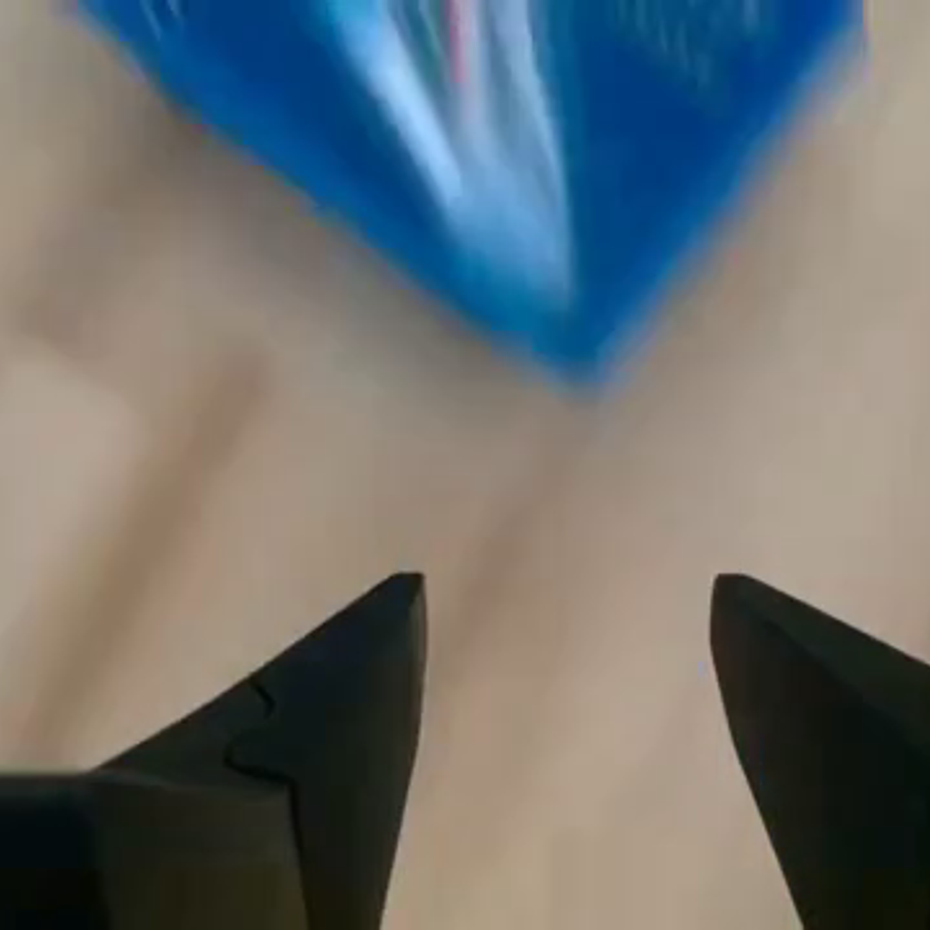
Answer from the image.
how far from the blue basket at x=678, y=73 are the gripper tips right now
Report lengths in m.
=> 0.136 m
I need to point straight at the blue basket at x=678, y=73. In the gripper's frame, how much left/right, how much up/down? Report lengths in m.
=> right 0.030 m and up 0.076 m
